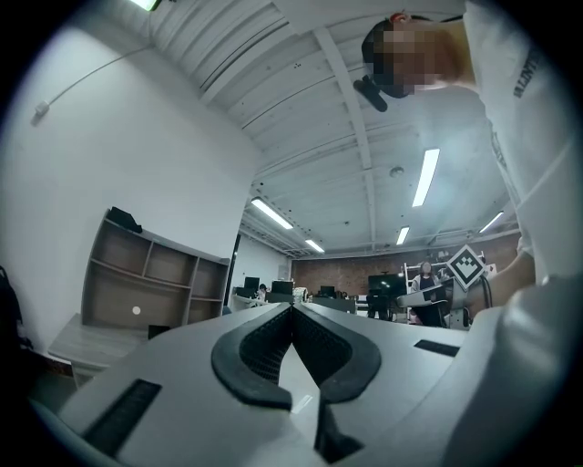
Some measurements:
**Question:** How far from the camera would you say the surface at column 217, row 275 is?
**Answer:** 1.035 meters from the camera.

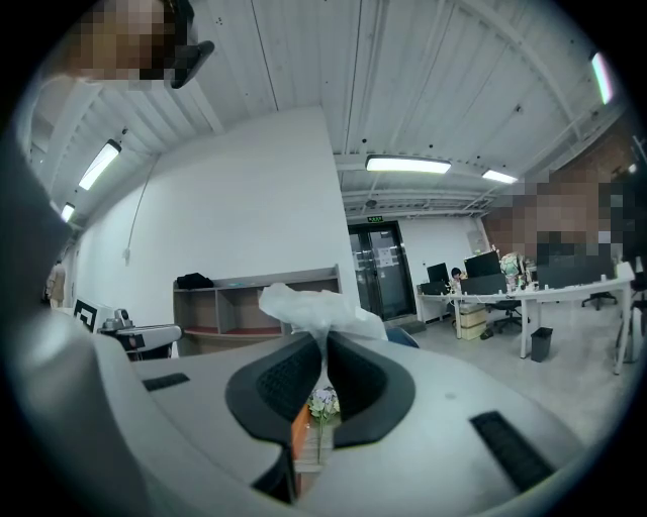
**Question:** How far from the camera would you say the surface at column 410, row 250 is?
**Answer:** 3.381 meters from the camera.

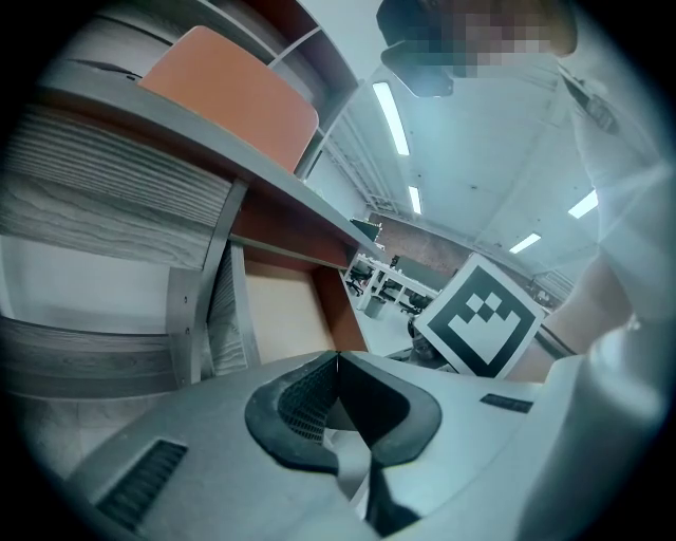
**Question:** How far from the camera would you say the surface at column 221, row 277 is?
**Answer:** 0.121 meters from the camera.

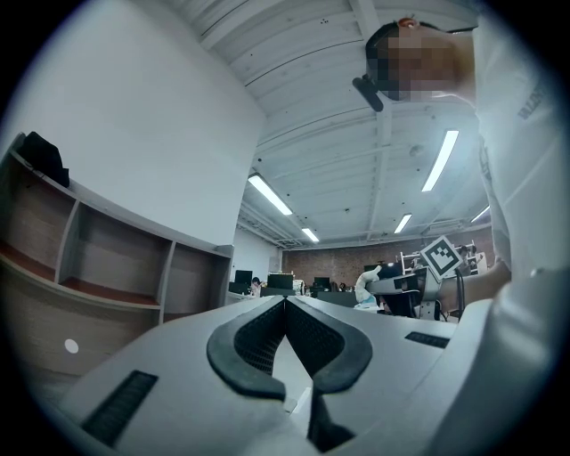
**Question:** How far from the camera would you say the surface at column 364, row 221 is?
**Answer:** 3.620 meters from the camera.

